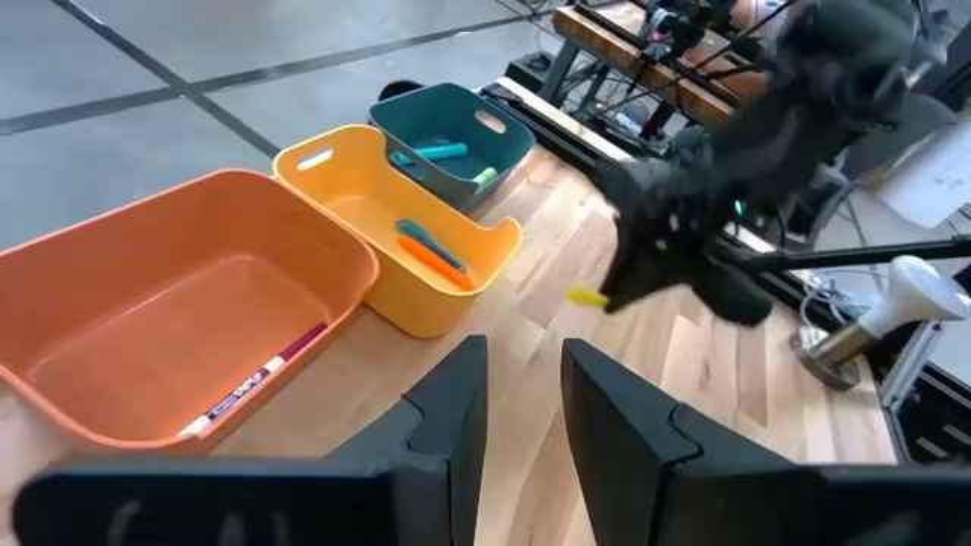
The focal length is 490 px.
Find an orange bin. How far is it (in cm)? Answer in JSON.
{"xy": [336, 167], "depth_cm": 48.2}
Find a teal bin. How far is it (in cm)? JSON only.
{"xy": [440, 114], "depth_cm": 64.9}
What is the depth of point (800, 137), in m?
0.31
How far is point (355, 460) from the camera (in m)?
0.06
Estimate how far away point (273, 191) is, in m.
0.38
